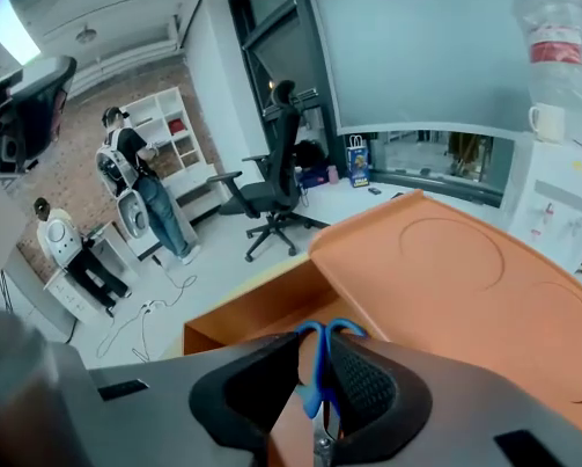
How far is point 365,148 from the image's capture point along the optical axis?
41.76 inches

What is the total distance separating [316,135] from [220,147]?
151.0cm

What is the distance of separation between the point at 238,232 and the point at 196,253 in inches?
20.98

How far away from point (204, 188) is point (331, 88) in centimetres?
227.6

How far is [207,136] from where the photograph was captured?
2.450 metres

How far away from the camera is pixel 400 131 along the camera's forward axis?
1026 millimetres

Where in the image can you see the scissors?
(318, 379)

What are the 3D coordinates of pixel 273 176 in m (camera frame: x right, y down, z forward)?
(-0.116, -0.365, 1.121)

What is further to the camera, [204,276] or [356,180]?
[204,276]

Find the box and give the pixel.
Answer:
[247,304]

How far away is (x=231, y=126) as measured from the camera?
184.6 centimetres

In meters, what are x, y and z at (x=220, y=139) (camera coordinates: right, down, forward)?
(-0.994, -1.291, 2.264)

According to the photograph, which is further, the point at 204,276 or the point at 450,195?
the point at 204,276

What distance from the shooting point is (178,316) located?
121.6 centimetres

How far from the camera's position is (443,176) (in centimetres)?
94.8

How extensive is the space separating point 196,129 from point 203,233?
154.2 cm

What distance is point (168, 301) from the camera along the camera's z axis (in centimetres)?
139.3

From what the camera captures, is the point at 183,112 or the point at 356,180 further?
the point at 183,112

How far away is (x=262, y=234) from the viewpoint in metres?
1.529
